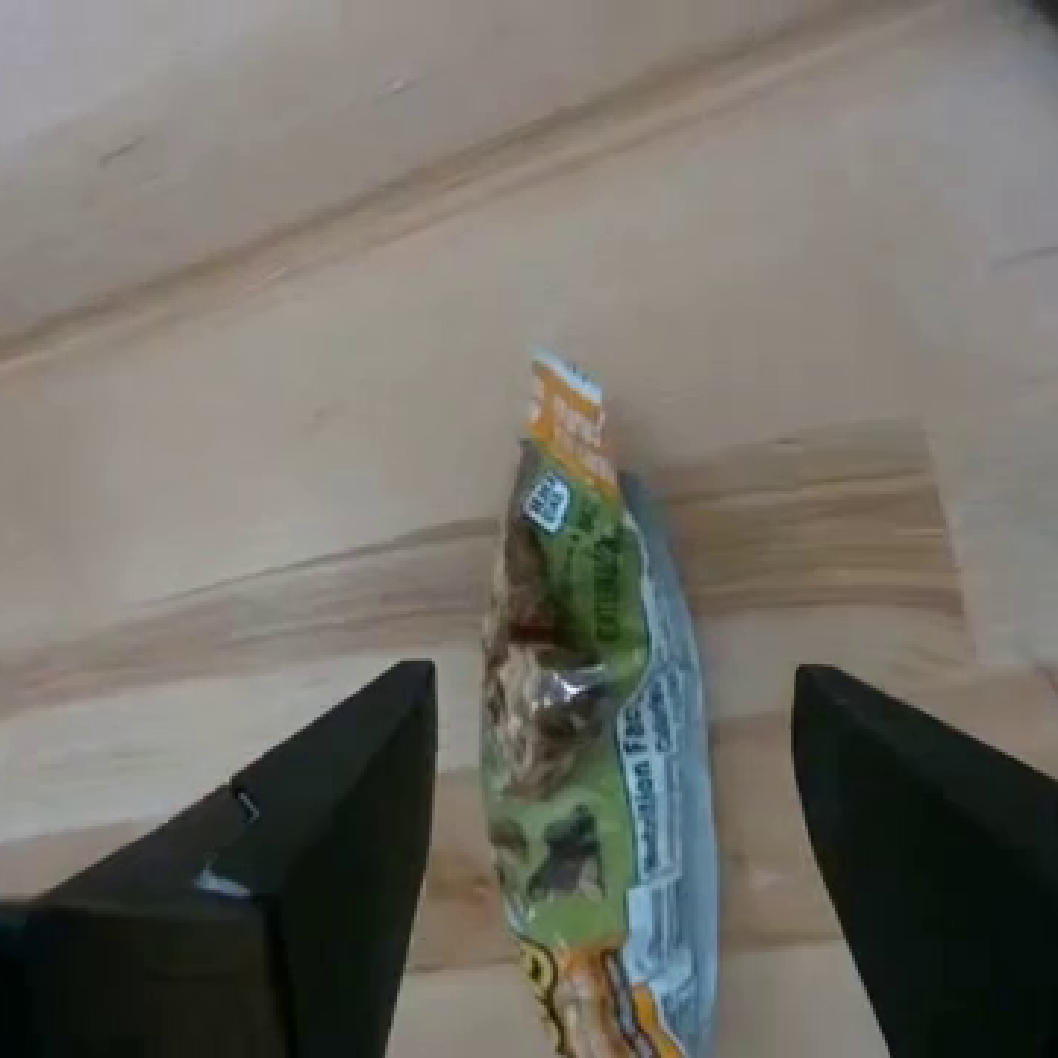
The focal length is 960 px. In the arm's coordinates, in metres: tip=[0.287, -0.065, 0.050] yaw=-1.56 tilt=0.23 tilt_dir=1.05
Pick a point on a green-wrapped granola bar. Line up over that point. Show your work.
Green-wrapped granola bar: pixel (589, 733)
Where the gripper would land: (639, 626)
Offset right in the image ≈ -0.007 m
Offset up in the image ≈ -0.019 m
Image right, in the arm's axes = (cos(yaw), sin(yaw)) = (cos(-1.56), sin(-1.56)) = (0.011, -1.000)
Image up, in the arm's axes = (-sin(yaw), cos(yaw)) = (1.000, 0.011)
Move = offset right × image right + offset up × image up = -0.007 × (0.011, -1.000) + (-0.019) × (1.000, 0.011) = (-0.019, 0.007) m
Target = tip + move = (0.287, -0.065) + (-0.019, 0.007) = (0.268, -0.058) m
Distance to move = √((-0.019)² + 0.007²) = 0.02025 m
Lined up before moving (within 0.02 m)? 0.02025 ≥ 0.02, so no
